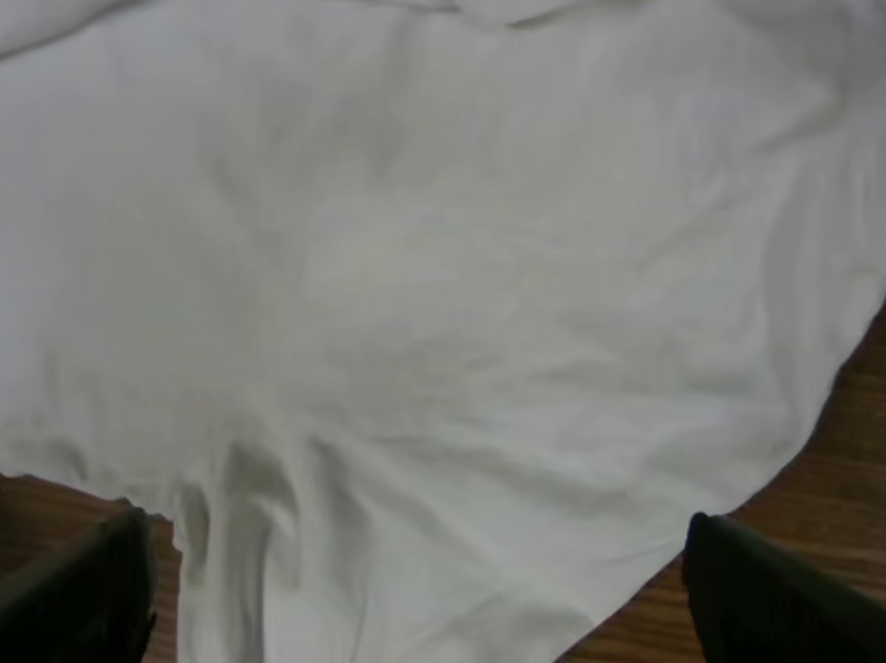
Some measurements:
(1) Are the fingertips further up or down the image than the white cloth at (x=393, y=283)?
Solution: Down.
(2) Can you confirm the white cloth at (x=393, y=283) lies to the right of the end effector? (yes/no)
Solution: No.
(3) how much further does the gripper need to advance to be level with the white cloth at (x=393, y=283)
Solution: Around 5.3 inches.
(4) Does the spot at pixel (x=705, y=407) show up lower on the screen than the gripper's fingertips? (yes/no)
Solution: No.
